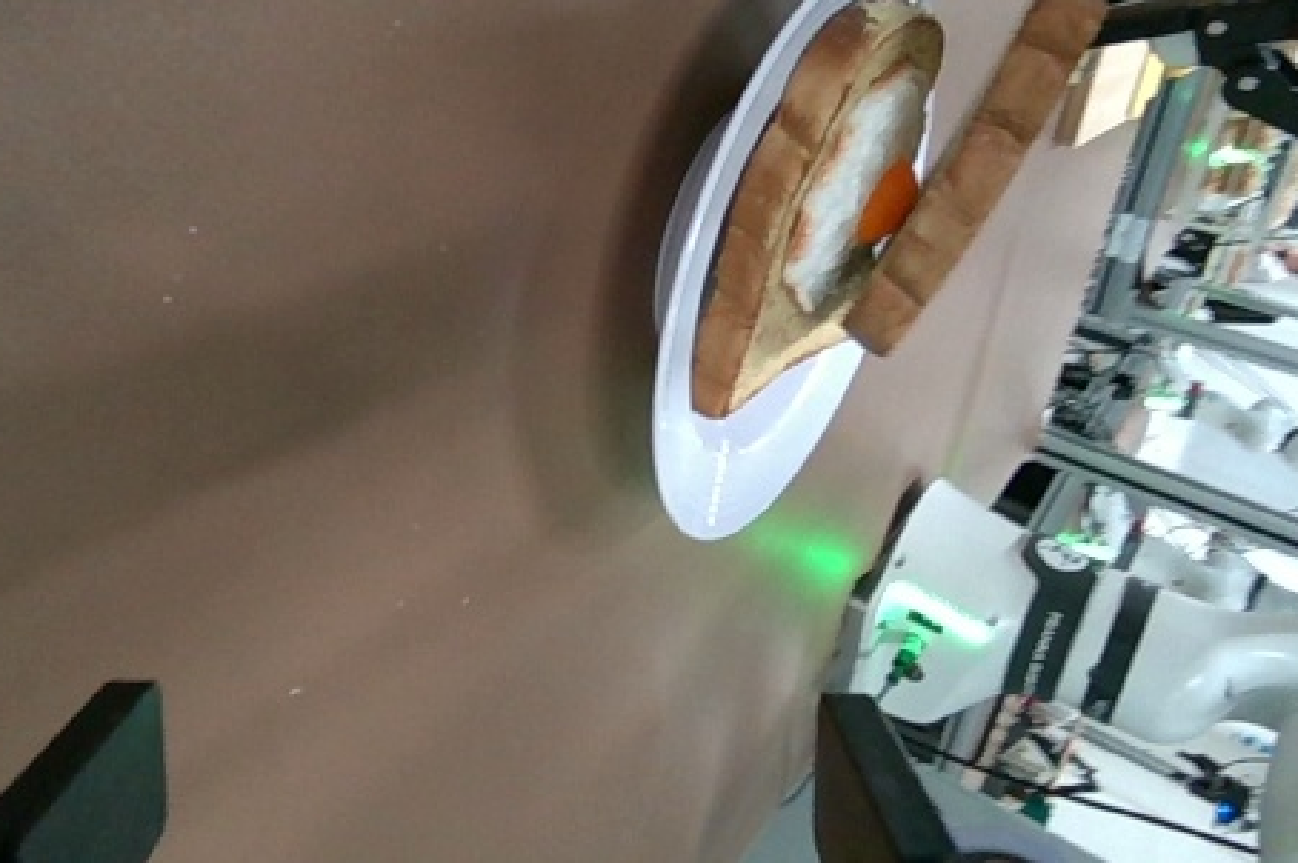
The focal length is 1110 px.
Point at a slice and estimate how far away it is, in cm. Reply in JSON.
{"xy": [847, 124], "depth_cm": 35.2}
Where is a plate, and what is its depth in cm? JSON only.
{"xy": [719, 472], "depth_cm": 40.9}
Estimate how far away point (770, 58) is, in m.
0.318
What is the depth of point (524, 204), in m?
0.300
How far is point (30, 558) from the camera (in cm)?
20.4
